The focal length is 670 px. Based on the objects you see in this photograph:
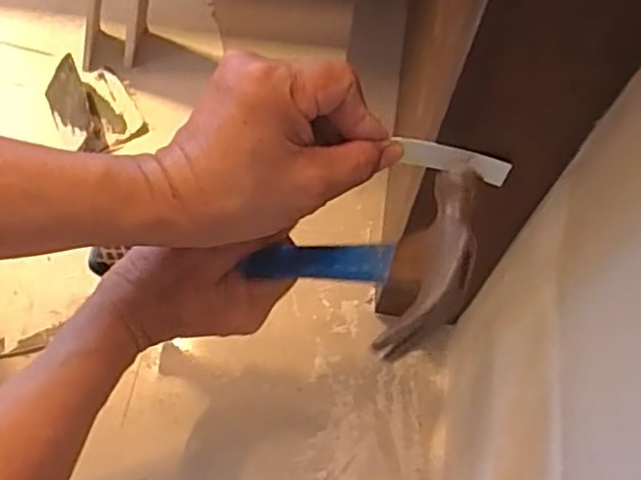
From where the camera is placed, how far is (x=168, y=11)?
75.5 cm

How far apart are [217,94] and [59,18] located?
524 mm

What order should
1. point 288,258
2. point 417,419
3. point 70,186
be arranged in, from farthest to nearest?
point 417,419, point 288,258, point 70,186

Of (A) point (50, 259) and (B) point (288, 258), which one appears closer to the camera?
(B) point (288, 258)

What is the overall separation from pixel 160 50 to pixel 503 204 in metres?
0.483

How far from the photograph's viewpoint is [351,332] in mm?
603

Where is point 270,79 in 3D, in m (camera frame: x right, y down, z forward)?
(-0.023, -0.075, 0.311)

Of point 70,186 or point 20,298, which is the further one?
point 20,298

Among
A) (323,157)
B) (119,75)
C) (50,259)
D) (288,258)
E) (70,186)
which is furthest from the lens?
(119,75)

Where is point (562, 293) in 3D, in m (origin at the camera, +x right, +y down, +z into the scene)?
(0.127, 0.028, 0.352)

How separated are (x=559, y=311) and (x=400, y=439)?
25.7 cm

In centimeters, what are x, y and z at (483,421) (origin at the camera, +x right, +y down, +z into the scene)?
(11.2, 12.4, 45.9)

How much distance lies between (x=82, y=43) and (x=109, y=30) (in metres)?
0.040

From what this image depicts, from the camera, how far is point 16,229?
0.290 meters

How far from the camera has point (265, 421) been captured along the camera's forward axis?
57.2cm

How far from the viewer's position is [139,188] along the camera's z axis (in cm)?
31.6

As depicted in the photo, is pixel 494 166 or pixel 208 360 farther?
pixel 208 360

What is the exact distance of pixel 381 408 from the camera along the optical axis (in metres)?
0.575

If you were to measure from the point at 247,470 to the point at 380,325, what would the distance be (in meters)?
0.168

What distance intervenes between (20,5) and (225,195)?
587 mm

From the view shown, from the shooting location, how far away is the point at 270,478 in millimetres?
552

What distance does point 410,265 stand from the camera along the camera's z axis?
341mm

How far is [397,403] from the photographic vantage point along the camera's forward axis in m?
0.576
